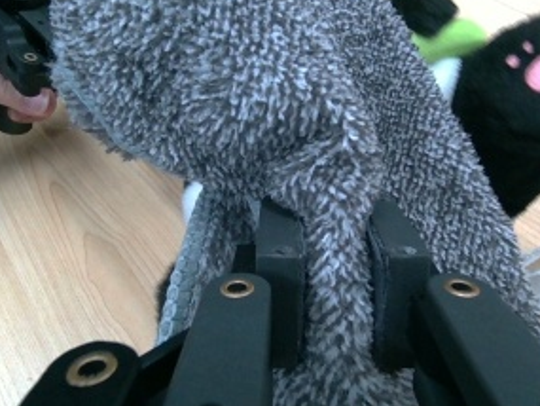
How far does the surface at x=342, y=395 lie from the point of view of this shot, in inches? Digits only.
2.9
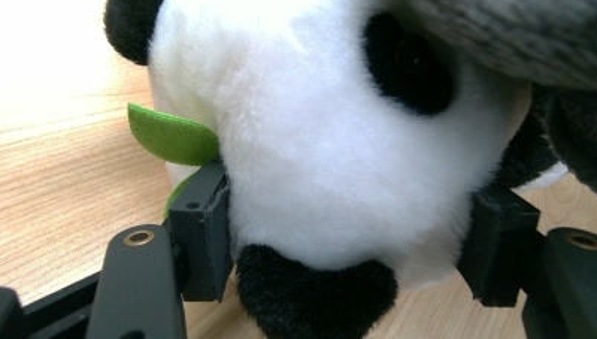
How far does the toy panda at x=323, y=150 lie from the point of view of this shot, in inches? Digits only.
3.0
